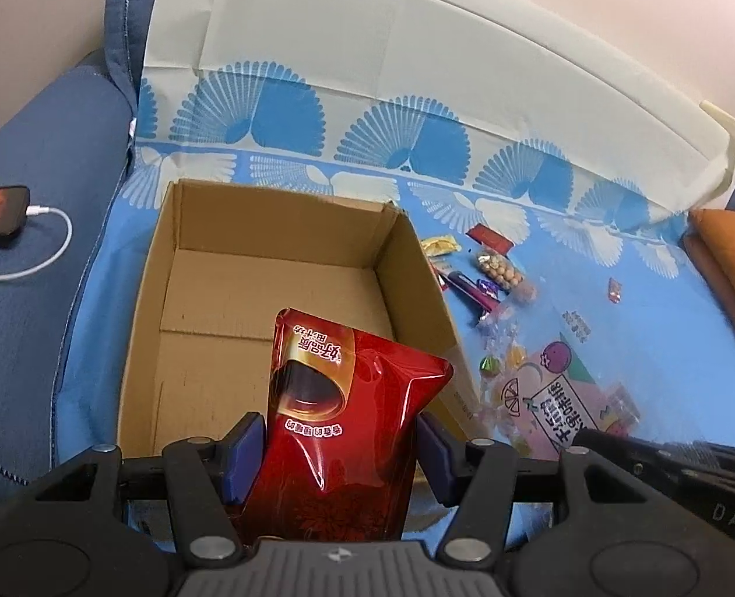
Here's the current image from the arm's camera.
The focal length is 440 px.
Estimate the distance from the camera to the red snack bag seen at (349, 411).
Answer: That's 0.142 metres.
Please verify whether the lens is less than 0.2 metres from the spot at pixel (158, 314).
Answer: no
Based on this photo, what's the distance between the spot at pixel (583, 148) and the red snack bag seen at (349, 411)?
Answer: ~0.954 metres
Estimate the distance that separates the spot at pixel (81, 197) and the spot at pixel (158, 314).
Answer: Estimated: 0.171 metres.
